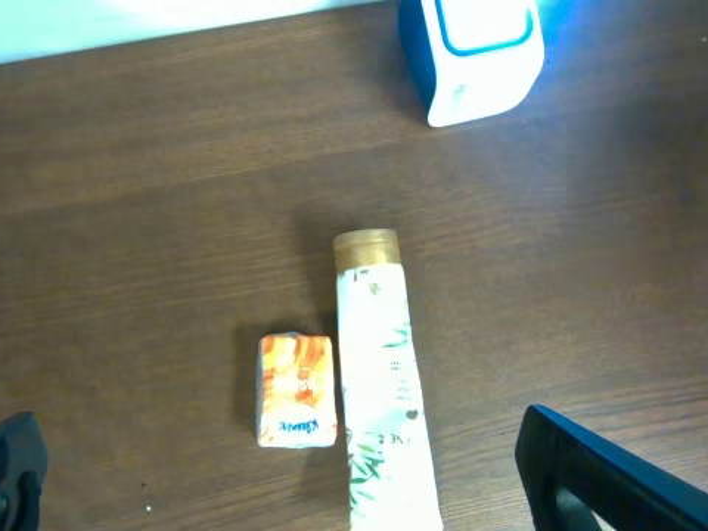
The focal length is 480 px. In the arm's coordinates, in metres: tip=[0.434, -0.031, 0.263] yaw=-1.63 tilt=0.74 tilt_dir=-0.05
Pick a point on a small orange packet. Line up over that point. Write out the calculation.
Small orange packet: at (298, 422)
Going straight down, the gripper lands at: (283, 417)
Offset right in the picture: about 0.011 m
Offset up in the picture: about -0.003 m
Picture right, in the arm's axes = (cos(yaw), sin(yaw)) = (cos(-1.63), sin(-1.63)) = (-0.059, -0.998)
Picture up, in the arm's axes = (-sin(yaw), cos(yaw)) = (0.998, -0.059)
Move = offset right * picture right + offset up * picture up = 0.011 * (-0.059, -0.998) + (-0.003) * (0.998, -0.059) = (-0.004, -0.011) m
Target = tip + move = (0.434, -0.031) + (-0.004, -0.011) = (0.430, -0.042) m
Distance to move = sqrt((-0.004)^2 + (-0.011)^2) = 0.012 m
Lined up to begin with (within 0.02 m)? 0.012 < 0.02, so yes
